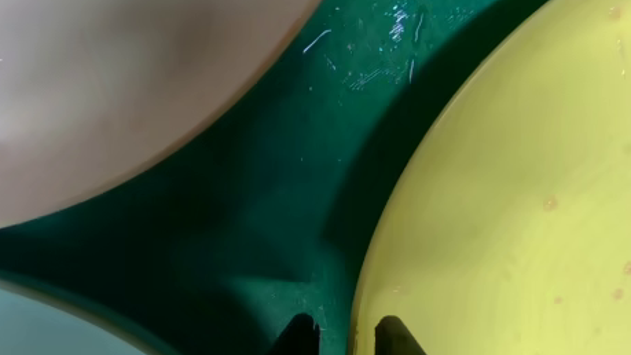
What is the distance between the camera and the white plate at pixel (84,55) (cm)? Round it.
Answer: 9 centimeters
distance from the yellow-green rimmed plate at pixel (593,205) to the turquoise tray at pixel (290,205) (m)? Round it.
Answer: 0.08 meters
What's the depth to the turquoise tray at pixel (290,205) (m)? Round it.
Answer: 0.11 meters
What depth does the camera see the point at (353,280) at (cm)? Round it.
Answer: 11 centimeters
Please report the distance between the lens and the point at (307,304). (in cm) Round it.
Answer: 11 centimeters
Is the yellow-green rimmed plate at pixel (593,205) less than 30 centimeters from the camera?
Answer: yes
